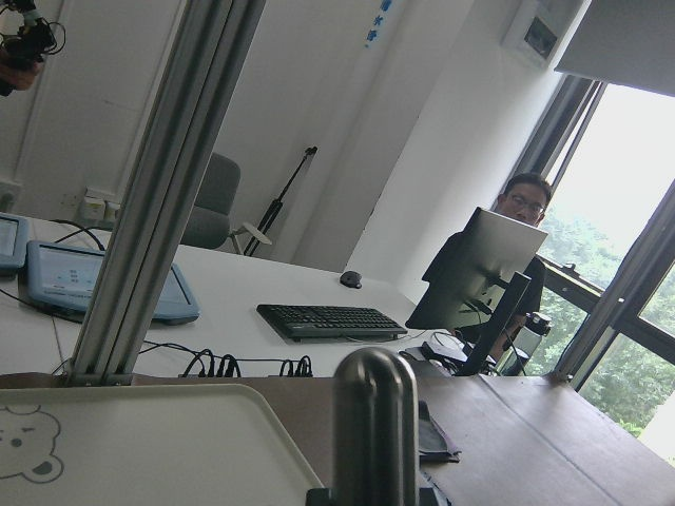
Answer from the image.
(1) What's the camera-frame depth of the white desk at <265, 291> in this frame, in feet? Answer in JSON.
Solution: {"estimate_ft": 4.3}
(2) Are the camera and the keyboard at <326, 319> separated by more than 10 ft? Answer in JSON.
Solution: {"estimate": false}
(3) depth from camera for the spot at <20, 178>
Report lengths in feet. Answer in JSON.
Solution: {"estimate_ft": 7.1}
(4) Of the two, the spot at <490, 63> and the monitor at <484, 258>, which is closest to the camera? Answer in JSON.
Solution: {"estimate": "monitor at <484, 258>"}
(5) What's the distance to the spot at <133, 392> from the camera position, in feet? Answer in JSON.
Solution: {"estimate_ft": 1.9}
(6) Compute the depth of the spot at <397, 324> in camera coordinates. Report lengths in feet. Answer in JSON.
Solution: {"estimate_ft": 4.6}
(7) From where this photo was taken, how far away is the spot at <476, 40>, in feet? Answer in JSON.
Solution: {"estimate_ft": 7.6}
